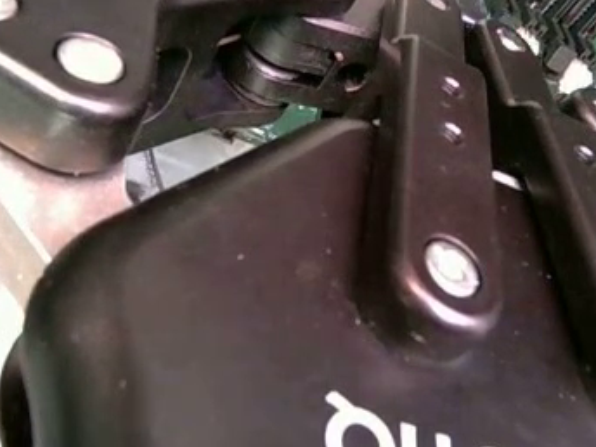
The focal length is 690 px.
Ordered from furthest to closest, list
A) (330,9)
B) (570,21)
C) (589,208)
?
(570,21), (330,9), (589,208)

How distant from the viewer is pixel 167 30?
8.5 centimetres

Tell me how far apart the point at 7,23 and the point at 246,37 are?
41mm

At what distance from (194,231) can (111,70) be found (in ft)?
0.07

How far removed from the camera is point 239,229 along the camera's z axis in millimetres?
65

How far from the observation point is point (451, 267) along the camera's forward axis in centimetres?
6.3

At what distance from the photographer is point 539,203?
85mm

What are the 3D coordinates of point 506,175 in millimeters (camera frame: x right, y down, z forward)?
(28, -6, 92)

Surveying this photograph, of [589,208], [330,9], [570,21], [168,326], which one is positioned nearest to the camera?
[168,326]

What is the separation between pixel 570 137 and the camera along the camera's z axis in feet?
0.30

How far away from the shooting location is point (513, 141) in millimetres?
95

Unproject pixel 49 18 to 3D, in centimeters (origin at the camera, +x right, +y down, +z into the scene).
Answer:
(-2.6, -2.1, 7.1)

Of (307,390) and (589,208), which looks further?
(589,208)

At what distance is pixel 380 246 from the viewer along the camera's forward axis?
0.06 meters

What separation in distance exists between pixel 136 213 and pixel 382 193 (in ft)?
0.08

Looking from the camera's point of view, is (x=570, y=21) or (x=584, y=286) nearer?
(x=584, y=286)

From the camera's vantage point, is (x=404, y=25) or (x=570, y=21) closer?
(x=404, y=25)

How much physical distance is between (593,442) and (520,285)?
0.060 ft

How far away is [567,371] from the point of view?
6.8 cm

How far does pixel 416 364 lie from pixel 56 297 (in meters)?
0.03

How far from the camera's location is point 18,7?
71 mm

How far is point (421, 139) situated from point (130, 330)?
38 mm

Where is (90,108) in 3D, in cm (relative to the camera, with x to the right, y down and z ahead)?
(-2.0, -1.1, 6.7)
